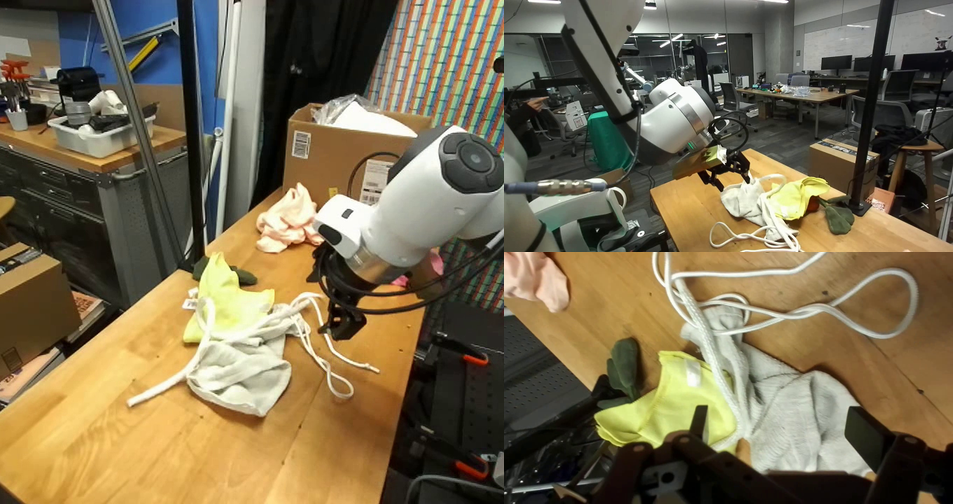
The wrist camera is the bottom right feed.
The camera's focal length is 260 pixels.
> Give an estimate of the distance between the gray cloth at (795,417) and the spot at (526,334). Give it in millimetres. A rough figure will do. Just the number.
1226
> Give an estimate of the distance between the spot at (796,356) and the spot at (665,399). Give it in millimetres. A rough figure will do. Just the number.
201
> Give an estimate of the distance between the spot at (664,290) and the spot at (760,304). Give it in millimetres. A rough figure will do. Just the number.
140
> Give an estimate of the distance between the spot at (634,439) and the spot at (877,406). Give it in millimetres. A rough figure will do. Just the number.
331
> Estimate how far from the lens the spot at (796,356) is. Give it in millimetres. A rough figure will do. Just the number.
316
